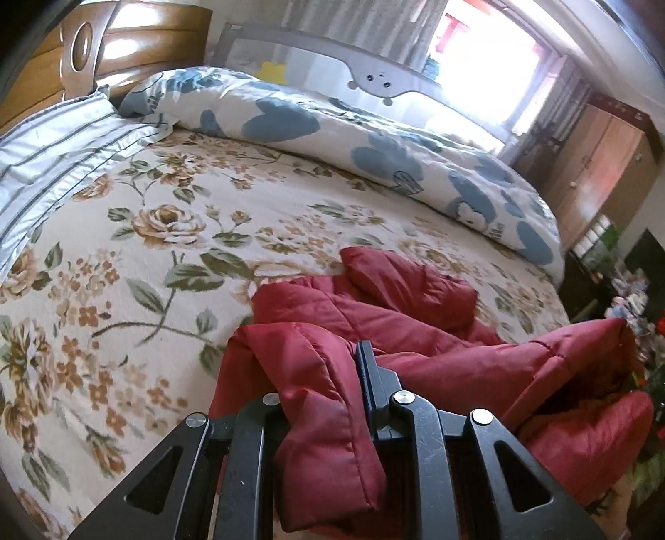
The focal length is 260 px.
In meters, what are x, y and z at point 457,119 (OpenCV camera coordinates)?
(0.771, -1.011, 1.296)

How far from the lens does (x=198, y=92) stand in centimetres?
64.5

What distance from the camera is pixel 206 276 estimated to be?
361 millimetres

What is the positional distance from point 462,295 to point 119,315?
55.0 centimetres

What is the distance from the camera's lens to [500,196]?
0.87 metres

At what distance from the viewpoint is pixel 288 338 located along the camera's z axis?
104 millimetres

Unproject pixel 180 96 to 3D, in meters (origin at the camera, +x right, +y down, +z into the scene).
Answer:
(-0.549, -0.647, 0.626)

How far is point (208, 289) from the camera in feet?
1.15

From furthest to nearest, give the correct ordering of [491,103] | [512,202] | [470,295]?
1. [491,103]
2. [512,202]
3. [470,295]

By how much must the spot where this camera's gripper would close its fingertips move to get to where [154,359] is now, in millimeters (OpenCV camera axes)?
(-219, 61, 119)

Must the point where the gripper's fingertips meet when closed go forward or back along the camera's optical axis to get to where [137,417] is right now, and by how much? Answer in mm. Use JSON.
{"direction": "forward", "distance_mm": 62}

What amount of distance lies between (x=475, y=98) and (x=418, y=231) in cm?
153.3

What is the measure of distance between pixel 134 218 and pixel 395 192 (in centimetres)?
77.7

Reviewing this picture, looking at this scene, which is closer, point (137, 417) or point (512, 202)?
point (137, 417)

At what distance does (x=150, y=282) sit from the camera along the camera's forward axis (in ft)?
1.03

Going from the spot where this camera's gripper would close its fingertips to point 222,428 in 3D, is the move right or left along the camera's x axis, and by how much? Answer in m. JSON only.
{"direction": "left", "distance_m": 0.038}

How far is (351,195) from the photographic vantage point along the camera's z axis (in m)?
0.71

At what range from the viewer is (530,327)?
61.1 centimetres

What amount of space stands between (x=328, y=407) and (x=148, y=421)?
0.851 feet

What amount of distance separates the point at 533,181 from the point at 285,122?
2274mm

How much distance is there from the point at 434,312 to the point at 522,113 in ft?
7.25

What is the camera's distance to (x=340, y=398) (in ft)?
0.27

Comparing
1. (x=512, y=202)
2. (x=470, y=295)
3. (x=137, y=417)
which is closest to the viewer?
(x=137, y=417)

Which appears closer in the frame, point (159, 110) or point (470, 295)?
point (470, 295)

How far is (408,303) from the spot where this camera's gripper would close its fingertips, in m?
0.30

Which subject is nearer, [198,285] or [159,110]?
[198,285]

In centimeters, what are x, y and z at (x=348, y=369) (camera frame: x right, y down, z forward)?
(0.5, 3.4, 9.5)
